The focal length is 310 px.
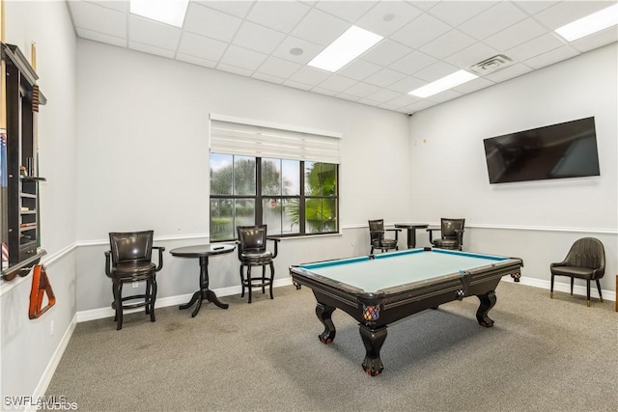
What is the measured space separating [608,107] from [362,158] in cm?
367

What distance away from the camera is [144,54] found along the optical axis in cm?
413

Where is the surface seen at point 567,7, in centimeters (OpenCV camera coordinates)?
(282, -217, 333)

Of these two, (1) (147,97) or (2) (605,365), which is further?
(1) (147,97)

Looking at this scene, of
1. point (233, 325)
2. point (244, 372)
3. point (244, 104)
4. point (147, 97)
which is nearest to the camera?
point (244, 372)

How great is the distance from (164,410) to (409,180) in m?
6.29

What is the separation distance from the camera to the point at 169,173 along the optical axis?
14.0ft

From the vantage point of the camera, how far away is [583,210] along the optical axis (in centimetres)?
444

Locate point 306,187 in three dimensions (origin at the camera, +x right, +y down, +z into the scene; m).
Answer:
(-0.04, -0.34, 5.68)

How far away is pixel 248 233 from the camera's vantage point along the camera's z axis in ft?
15.0

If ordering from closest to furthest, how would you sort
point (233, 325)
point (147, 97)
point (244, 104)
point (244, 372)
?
point (244, 372) < point (233, 325) < point (147, 97) < point (244, 104)

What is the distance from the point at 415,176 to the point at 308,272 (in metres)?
5.00

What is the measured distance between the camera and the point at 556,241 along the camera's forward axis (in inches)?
186

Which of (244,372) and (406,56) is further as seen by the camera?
(406,56)

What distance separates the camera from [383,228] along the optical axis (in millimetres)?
6258

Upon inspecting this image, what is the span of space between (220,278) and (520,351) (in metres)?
3.77

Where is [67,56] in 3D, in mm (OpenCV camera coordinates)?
(-2539, -1571, 3207)

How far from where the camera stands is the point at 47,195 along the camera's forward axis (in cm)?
251

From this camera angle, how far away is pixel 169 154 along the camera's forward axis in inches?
169

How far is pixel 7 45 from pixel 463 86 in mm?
5962

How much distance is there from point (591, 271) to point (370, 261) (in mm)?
2976

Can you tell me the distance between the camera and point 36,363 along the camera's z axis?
2.11 metres
